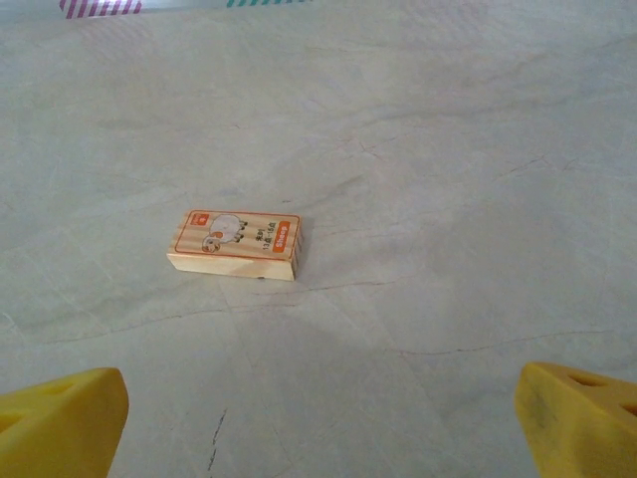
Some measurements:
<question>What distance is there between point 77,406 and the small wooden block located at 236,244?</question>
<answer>approx. 10.7 cm</answer>
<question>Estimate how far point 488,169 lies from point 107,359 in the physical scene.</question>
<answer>approx. 20.8 cm</answer>
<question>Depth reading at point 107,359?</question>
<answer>approx. 16.3 cm</answer>
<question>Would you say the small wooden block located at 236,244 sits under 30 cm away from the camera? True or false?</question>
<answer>true</answer>
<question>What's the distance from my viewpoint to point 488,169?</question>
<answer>approx. 21.2 cm</answer>
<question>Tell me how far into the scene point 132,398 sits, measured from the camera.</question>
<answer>approx. 15.2 cm</answer>
